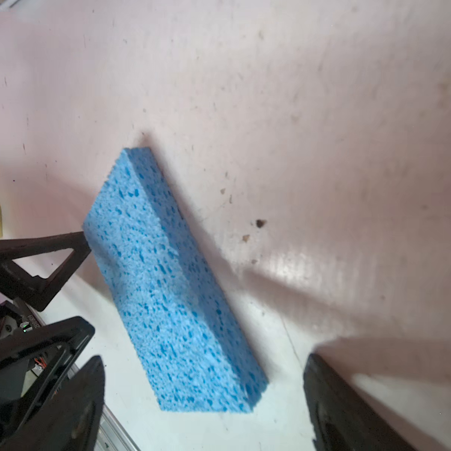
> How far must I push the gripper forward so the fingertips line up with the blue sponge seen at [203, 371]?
1.2 cm
